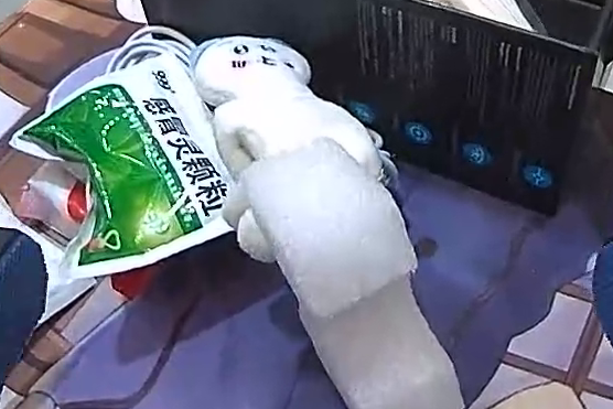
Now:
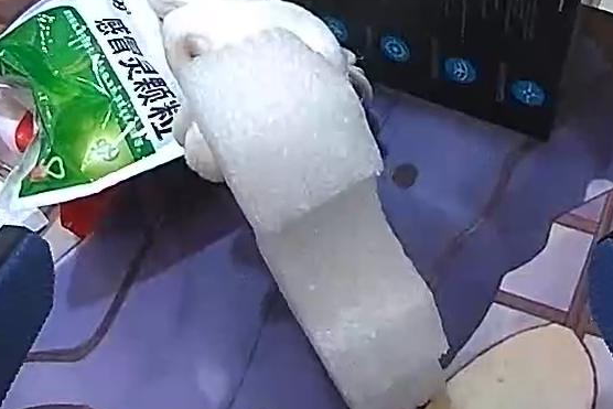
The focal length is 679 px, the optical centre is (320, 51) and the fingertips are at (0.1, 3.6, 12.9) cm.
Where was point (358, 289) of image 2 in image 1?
[394, 360]
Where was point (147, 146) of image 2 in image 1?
[195, 220]
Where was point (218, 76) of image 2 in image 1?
[272, 177]
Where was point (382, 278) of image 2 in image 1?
[413, 351]
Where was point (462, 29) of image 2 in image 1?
[480, 117]
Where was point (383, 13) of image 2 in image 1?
[409, 102]
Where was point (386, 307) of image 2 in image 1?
[416, 374]
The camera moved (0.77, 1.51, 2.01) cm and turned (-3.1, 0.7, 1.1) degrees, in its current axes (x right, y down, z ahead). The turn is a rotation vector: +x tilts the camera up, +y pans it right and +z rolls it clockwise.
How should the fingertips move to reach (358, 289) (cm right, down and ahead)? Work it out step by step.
Match in image 1: (394, 360)
Lens distortion: too large to triangulate
Depth by eye ≈ 11.2 cm
Right of the camera ≈ 0.6 cm
Down from the camera ≈ 4.1 cm
From the fingertips = (right, down, depth) - fingertips = (0.6, 4.1, 11.2) - (0.1, 3.6, 12.9) = (0.5, 0.5, -1.7) cm
Between the fingers? yes
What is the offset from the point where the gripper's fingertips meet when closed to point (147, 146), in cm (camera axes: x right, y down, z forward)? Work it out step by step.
Match in image 1: (195, 220)
Lens distortion: small
Corrected for the turn = (195, 220) rotated by (3.1, -0.7, -1.1) degrees = (191, 184)
Disparity in x = 191 - 147 = 44 px
Pixels from centre = 191 - 320 = -129 px
Depth = (focal length × move right - pixels from centre × move ahead) / disparity = (679 × 0.77 - (-129) × 2.01) / 44 = (522.83 - (-259.29)) / 44 = 782.12 / 44 = 17.8 cm
Right of the camera ≈ -4.7 cm
Down from the camera ≈ 2.6 cm
From the fingertips = (right, down, depth) - fingertips = (-4.7, 2.6, 17.8) - (0.1, 3.6, 12.9) = (-4.8, -1.0, 4.9) cm
Between the fingers? no
